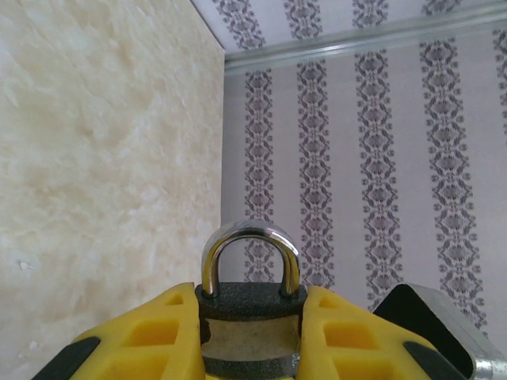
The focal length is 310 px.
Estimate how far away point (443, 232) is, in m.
0.612
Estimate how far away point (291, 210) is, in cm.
71.5
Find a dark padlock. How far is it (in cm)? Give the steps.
Pixel: (250, 320)
Endpoints: (198, 299), (305, 299)
Apparent span = 305 − 198 = 107 px
Real span ≈ 2.9 cm
Distance from the camera = focal length × real span ÷ apparent span = 310 × 2.9 ÷ 107 = 8.4 cm
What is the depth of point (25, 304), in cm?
27.2
